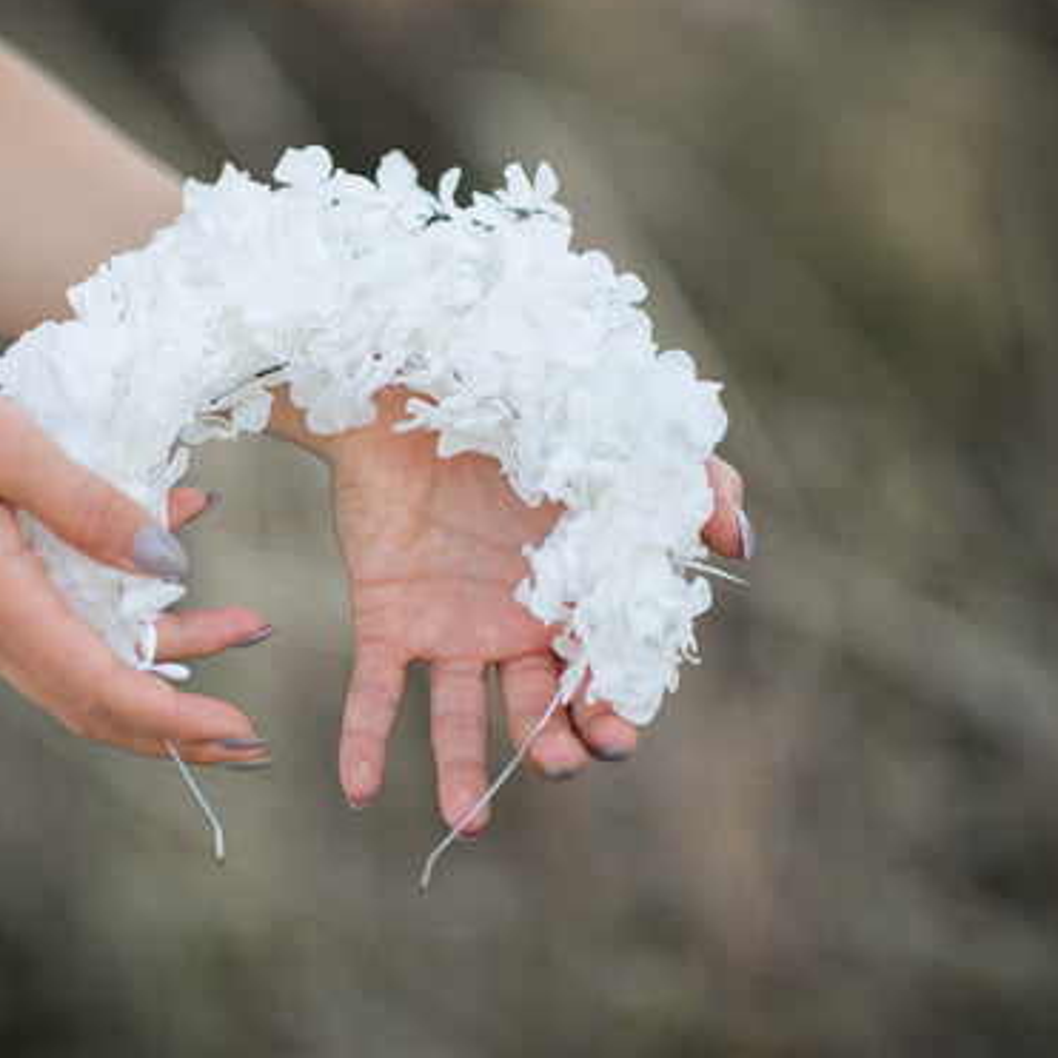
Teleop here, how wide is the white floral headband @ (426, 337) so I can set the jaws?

It measures about 16.5 cm.

